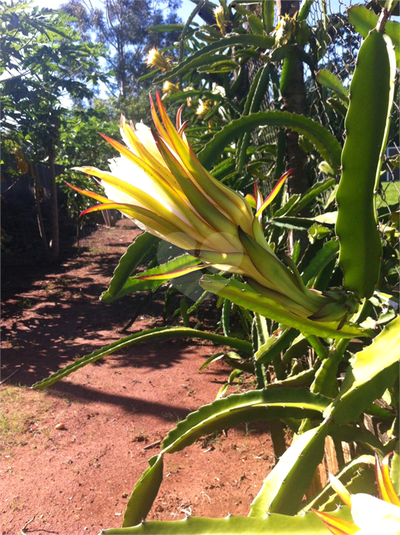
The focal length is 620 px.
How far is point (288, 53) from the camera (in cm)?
164.9
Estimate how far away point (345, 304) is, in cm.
82.2
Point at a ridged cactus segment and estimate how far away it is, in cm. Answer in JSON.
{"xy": [139, 339], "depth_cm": 135.0}
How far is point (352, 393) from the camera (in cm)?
103.3
